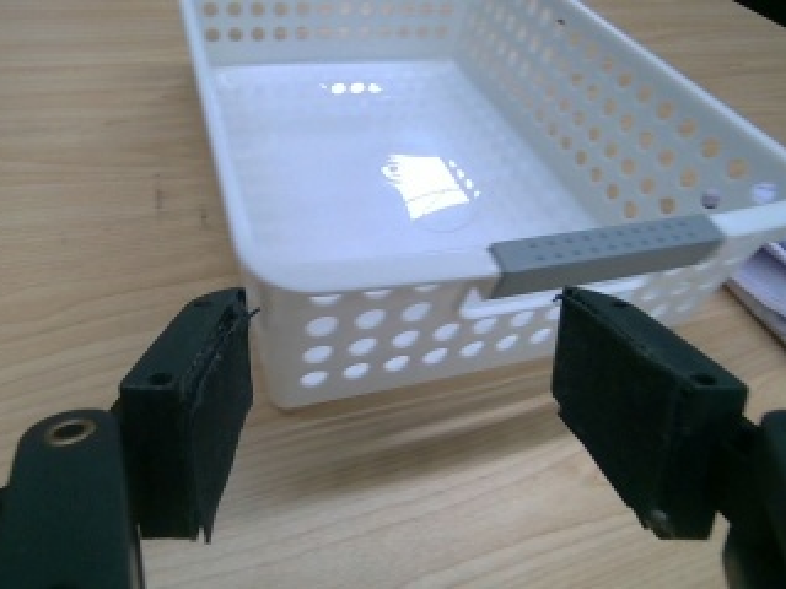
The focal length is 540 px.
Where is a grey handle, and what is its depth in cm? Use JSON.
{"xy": [585, 256], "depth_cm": 14.7}
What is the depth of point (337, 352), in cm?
16.5
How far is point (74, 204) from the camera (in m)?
0.257
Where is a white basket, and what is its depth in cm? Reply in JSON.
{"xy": [438, 131], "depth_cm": 33.6}
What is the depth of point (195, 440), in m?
0.069
